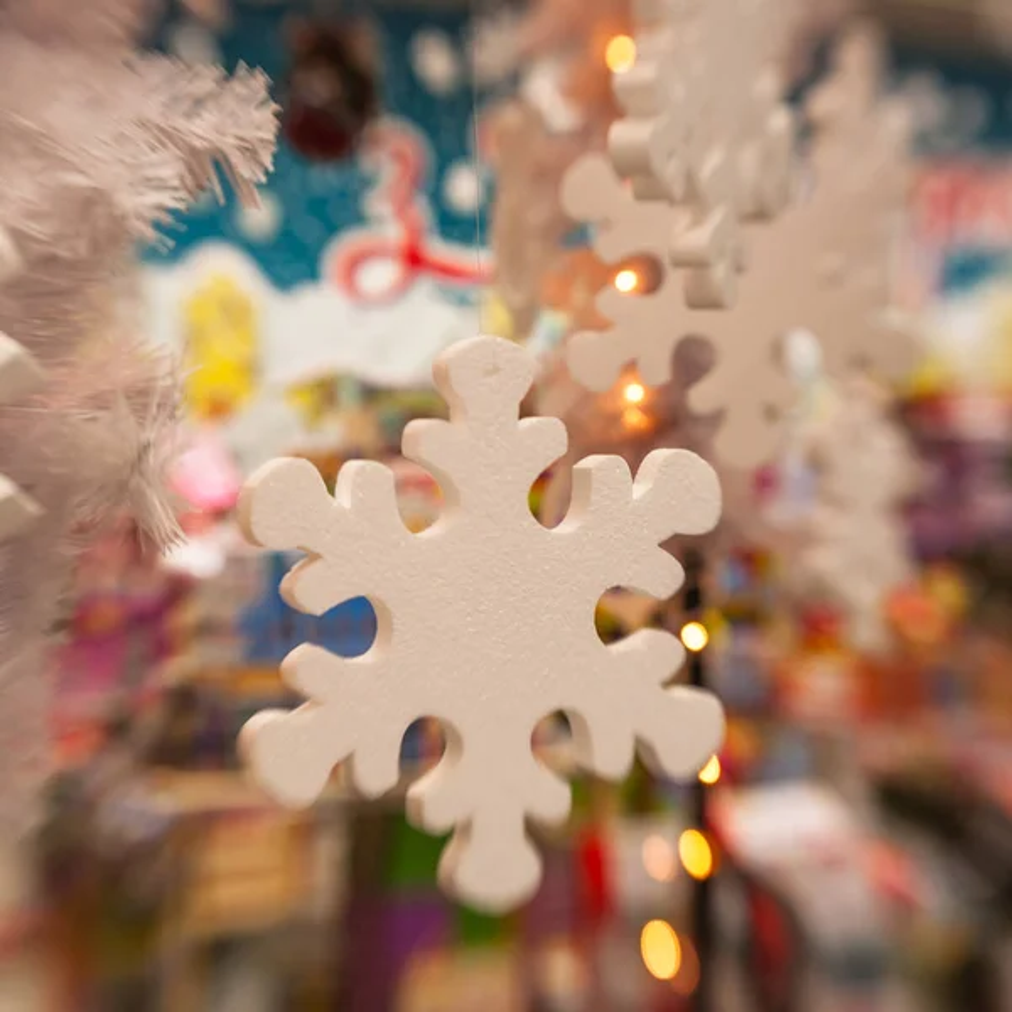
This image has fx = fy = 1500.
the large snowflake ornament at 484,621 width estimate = 15.5 cm.
